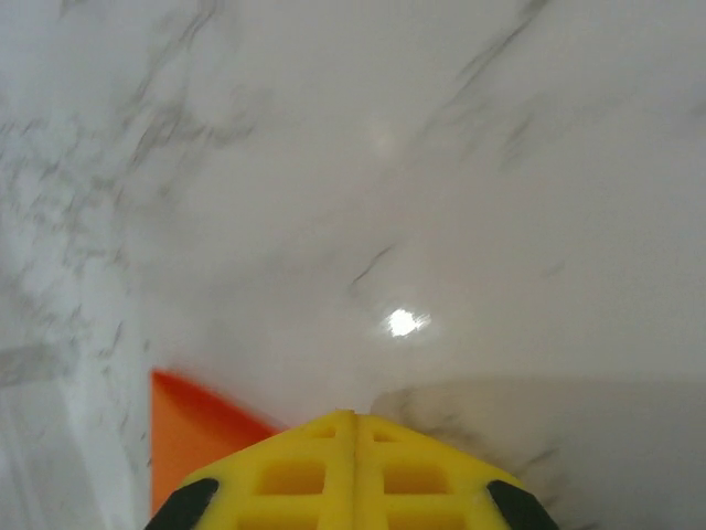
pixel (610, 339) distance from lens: 0.065 meters
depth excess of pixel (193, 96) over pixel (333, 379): 0.027 meters
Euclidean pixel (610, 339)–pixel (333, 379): 0.057 meters
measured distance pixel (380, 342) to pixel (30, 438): 0.261 meters
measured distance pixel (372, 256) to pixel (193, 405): 0.080 meters
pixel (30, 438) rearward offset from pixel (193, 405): 0.117 meters
